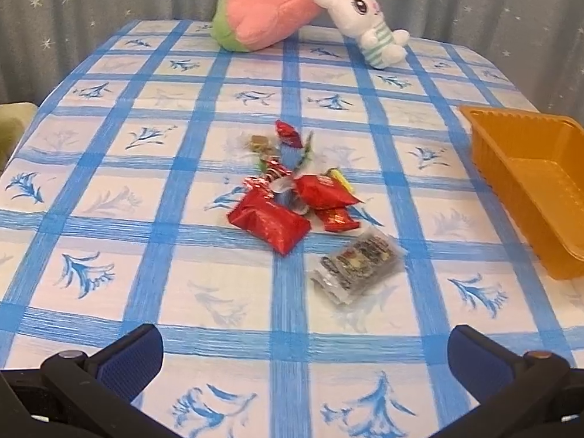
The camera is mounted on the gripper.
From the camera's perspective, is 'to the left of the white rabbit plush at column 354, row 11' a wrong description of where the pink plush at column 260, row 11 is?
No
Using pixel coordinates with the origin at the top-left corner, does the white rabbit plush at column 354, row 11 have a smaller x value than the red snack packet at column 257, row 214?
No
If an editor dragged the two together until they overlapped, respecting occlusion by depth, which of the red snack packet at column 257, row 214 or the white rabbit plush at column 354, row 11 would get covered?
The white rabbit plush
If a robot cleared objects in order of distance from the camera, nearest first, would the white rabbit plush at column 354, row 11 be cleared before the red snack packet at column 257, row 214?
No
